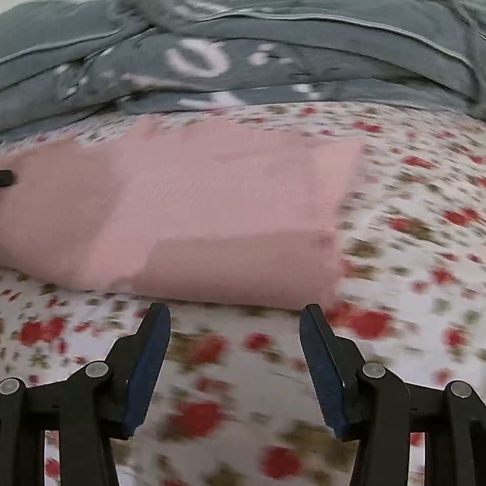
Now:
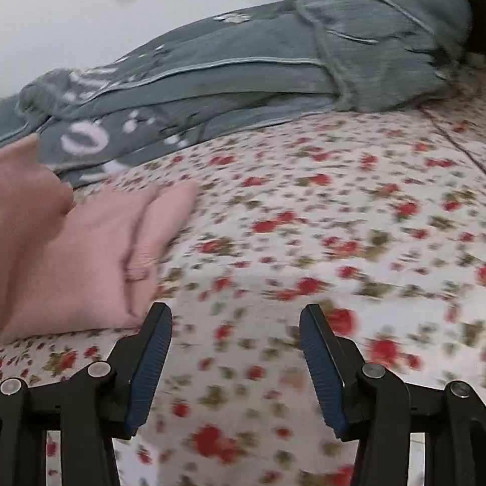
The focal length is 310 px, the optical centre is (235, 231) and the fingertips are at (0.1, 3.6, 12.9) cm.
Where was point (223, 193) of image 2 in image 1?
[387, 164]
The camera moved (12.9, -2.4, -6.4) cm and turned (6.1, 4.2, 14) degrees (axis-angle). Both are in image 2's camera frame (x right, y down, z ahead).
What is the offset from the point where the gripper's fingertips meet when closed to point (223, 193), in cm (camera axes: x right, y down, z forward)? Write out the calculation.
In image 1: (387, 164)
Lens distortion: too large to triangulate
Depth ≈ 36.2 cm
Right of the camera = (x − centre x) × depth ÷ focal length = (223 − 235) × 36.2 ÷ 310 = -1.4 cm
Down from the camera = (y − centre y) × depth ÷ focal length = (193 − 231) × 36.2 ÷ 310 = -4.4 cm
Offset = (right, down, depth) − fingertips = (-1.4, -4.4, 36.2) − (0.1, 3.6, 12.9) = (-1.5, -8.0, 23.3) cm
Between the fingers? no
